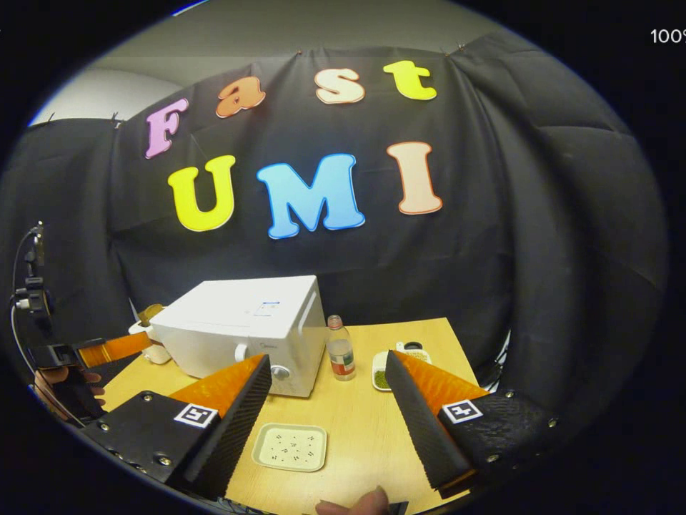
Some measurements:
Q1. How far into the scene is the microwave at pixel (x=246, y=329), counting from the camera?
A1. About 15.2 inches

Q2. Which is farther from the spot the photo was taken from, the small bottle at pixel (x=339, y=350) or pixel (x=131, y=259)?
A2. Pixel (x=131, y=259)

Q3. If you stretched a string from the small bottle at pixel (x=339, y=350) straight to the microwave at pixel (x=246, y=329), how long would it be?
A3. About 8.2 inches

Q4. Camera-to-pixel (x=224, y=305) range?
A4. About 19.2 inches

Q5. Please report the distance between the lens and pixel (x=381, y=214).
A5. About 30.1 inches

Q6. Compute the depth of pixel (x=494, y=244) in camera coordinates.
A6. About 29.2 inches

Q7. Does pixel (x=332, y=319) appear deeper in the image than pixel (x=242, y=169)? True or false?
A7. False

